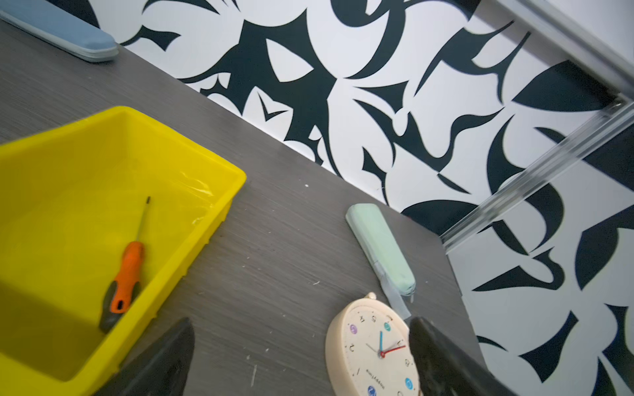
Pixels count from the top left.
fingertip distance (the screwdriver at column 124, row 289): 21 cm
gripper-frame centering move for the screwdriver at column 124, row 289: left 17 cm, then down 8 cm
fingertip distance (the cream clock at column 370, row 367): 21 cm
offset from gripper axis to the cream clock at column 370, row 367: right 7 cm, then down 18 cm
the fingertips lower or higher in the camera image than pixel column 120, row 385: higher
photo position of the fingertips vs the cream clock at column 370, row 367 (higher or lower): higher
